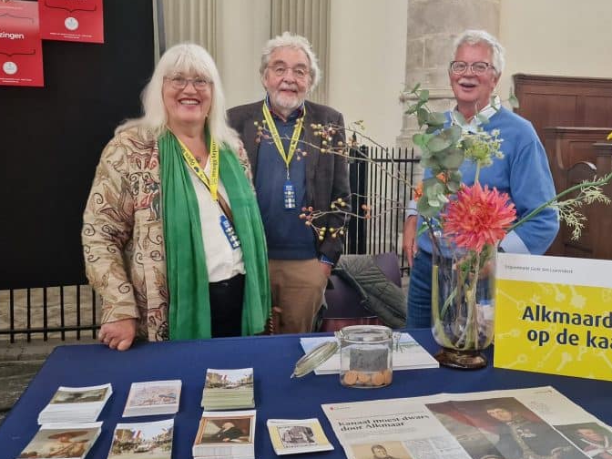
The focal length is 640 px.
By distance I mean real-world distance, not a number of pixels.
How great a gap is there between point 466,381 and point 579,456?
1.13 ft

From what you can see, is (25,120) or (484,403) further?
(25,120)

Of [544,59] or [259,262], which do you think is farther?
[544,59]

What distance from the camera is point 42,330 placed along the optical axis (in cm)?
420

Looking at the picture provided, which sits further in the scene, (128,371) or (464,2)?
(464,2)

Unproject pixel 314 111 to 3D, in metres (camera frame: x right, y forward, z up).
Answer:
(0.04, 2.61, 0.49)

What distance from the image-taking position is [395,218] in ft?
21.0

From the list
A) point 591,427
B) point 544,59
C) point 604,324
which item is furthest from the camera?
point 544,59

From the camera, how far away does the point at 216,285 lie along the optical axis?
77.5 inches

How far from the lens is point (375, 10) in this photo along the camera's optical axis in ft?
23.6

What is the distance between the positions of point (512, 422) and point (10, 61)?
9.30 ft

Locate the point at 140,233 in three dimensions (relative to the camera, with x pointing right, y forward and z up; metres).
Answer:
(-0.48, 1.87, -0.01)

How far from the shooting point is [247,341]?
1.63 metres

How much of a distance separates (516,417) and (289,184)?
148 centimetres

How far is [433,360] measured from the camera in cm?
145

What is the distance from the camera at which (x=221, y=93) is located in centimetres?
208

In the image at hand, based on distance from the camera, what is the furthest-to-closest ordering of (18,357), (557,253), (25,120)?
(557,253) > (18,357) > (25,120)

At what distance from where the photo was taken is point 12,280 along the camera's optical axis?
331 cm

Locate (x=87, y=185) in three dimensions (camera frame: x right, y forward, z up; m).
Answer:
(-1.11, 3.29, 0.23)

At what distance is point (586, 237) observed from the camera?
5156 mm

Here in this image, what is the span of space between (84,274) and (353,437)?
2580 millimetres

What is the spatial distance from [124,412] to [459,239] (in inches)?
28.2

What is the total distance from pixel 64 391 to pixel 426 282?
1237mm
